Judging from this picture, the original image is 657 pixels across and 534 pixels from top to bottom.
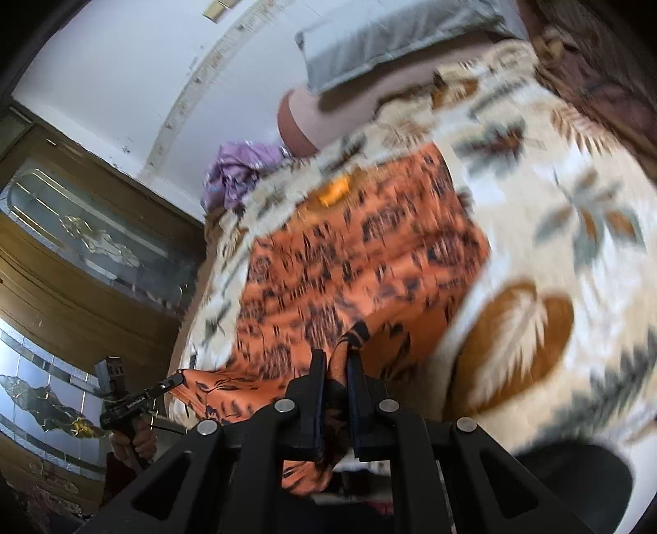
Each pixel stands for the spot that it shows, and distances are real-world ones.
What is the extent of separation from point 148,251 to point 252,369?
1.112 metres

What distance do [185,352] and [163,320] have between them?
535mm

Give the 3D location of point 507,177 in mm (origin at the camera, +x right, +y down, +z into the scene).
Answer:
(240, -153, 259)

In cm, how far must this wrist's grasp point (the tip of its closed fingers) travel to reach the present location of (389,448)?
6.8

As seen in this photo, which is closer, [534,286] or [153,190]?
[534,286]

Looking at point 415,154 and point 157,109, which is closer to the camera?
point 415,154

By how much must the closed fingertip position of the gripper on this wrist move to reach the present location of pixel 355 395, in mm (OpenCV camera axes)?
(7, 2, -44)

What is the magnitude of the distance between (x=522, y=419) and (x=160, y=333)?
1.348 metres

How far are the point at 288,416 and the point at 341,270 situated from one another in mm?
314

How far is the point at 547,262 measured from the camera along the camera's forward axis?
0.188 metres

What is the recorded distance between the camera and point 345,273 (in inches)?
14.72

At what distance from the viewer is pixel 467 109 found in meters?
0.362

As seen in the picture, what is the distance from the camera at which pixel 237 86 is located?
2.379ft

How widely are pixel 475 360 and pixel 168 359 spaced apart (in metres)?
1.279

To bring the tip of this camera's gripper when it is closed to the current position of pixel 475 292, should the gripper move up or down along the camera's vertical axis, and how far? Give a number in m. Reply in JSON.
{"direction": "up", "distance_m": 0.033}

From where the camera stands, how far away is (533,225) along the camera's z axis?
214mm

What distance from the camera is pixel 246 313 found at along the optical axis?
491 mm

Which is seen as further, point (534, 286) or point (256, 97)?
point (256, 97)

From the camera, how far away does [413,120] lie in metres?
0.462

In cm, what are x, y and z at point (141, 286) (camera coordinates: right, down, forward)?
(-96.0, -1.1, 99.9)

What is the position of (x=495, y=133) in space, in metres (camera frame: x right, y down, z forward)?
(0.269, -0.257, 0.292)

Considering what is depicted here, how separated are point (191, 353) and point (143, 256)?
77.8 centimetres

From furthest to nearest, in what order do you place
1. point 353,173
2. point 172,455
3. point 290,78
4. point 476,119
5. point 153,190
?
point 153,190 → point 290,78 → point 353,173 → point 476,119 → point 172,455

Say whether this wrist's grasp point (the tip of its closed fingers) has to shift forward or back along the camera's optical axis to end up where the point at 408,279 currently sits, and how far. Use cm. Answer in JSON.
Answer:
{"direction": "forward", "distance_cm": 15.5}

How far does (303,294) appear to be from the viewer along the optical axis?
413mm

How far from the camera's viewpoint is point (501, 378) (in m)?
0.181

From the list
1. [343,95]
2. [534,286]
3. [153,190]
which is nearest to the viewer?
[534,286]
